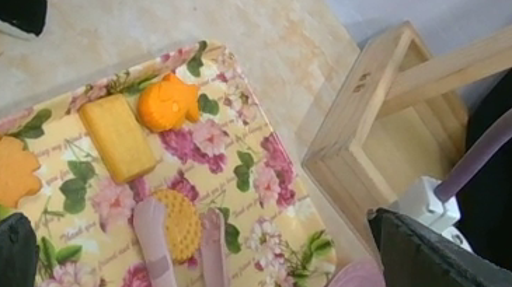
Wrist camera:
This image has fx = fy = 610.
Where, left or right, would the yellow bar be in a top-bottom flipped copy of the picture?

Left

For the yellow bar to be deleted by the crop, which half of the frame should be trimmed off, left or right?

Left

